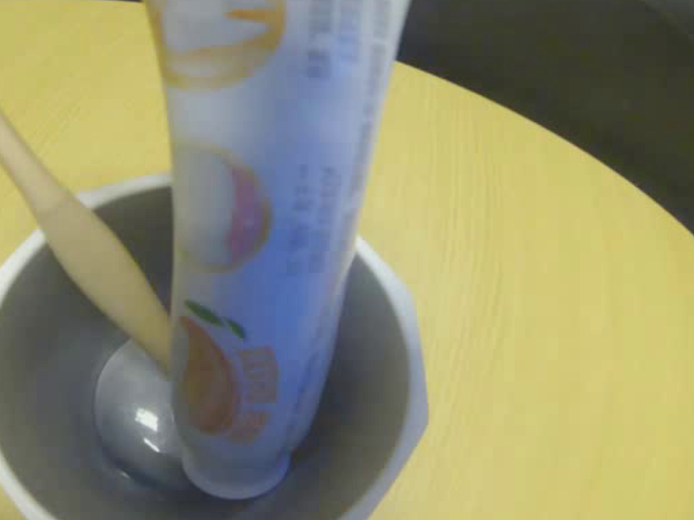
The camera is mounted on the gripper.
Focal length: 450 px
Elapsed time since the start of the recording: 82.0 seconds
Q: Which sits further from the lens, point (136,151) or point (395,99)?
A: point (395,99)
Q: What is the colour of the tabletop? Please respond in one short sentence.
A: The tabletop is yellow.
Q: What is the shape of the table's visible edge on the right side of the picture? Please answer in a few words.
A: A smooth curve.
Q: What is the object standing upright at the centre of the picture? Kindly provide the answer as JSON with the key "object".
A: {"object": "tube"}
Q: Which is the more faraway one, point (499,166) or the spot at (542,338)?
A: point (499,166)
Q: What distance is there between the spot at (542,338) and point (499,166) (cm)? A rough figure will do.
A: 16 cm
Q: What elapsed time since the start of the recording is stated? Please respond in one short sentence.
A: The stated elapsed time is 82.0 seconds.
